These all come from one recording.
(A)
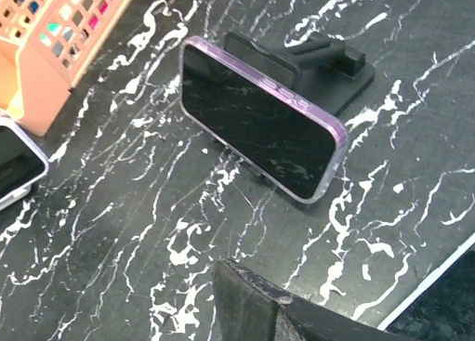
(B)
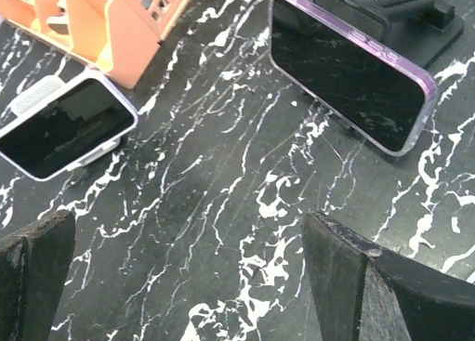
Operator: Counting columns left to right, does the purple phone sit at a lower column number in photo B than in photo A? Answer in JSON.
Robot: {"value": "no"}
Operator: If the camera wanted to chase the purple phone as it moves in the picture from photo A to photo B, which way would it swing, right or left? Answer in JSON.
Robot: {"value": "right"}
